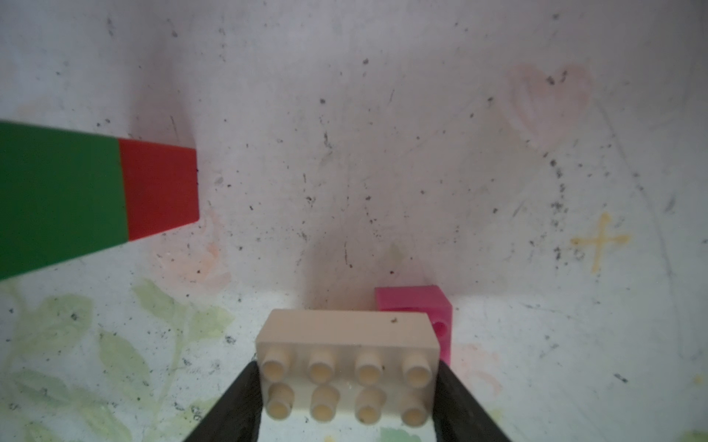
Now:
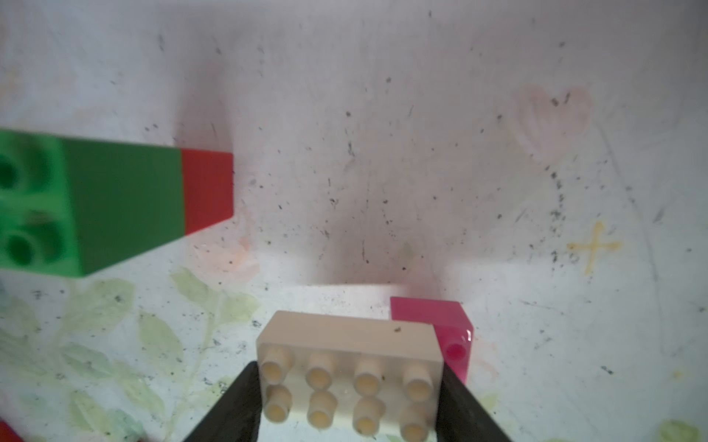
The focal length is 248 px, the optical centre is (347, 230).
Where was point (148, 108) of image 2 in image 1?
[98, 101]
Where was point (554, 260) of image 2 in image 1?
[558, 257]
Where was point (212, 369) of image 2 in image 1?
[183, 393]
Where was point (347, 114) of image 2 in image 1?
[322, 101]
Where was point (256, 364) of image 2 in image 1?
on the gripper
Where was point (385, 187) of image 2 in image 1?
[367, 181]
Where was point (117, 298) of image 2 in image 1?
[73, 316]
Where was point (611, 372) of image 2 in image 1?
[625, 381]
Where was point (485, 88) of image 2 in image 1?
[473, 67]
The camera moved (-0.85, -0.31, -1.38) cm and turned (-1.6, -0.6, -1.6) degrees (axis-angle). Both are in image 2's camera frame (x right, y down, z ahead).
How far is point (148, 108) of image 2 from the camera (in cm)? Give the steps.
In image 1: (98, 101)
Lens distortion: small, but non-square pixels can throw off triangulation
Depth by eye ≈ 12.4 cm
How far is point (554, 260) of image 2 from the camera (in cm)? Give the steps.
In image 1: (558, 257)
Lens distortion: small
Corrected for the turn = (558, 257) rotated by (1.6, 0.6, 1.6) degrees = (561, 256)
Shift in x = 561 − 554 = 7 px, too small to triangulate
Depth by eye ≈ 13.1 cm
